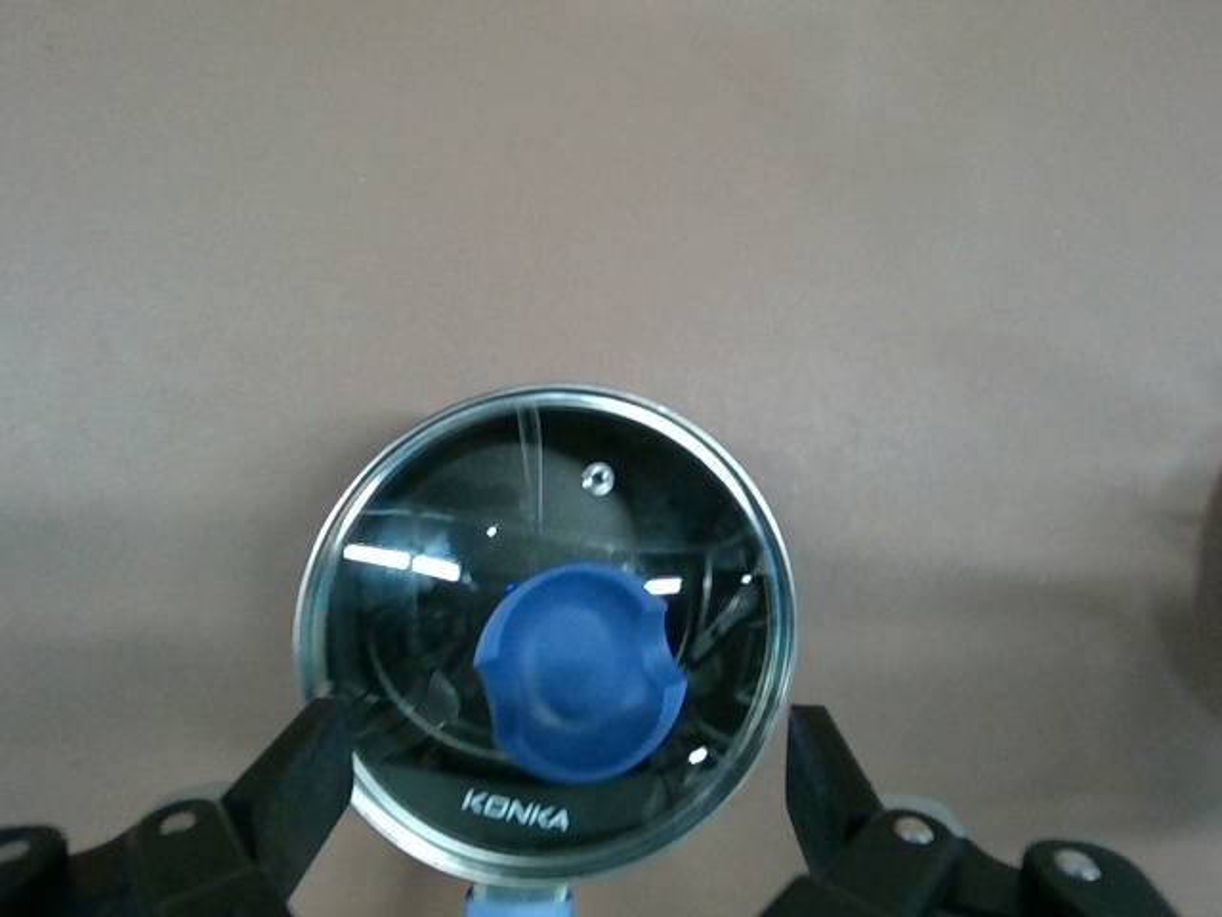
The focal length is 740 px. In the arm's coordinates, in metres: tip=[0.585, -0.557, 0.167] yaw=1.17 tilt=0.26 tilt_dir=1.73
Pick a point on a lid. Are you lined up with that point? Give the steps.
Lid: pixel (545, 606)
Spot straight below the gripper: (547, 699)
Gap right in the image: about 0.000 m
Gap up in the image: about 0.026 m
Image right, in the arm's axes = (cos(yaw), sin(yaw)) = (cos(1.17), sin(1.17)) = (0.390, 0.921)
Image up, in the arm's axes = (-sin(yaw), cos(yaw)) = (-0.921, 0.390)
Move = gap right * image right + gap up * image up = 0.000 * (0.390, 0.921) + 0.026 * (-0.921, 0.390) = (-0.024, 0.010) m
New position = tip + move = (0.585, -0.557) + (-0.024, 0.010) = (0.561, -0.547) m
Distance to move = sqrt((-0.024)^2 + 0.010^2) = 0.026 m
Lined up (within 0.02 m)? 0.026 >= 0.02, so no
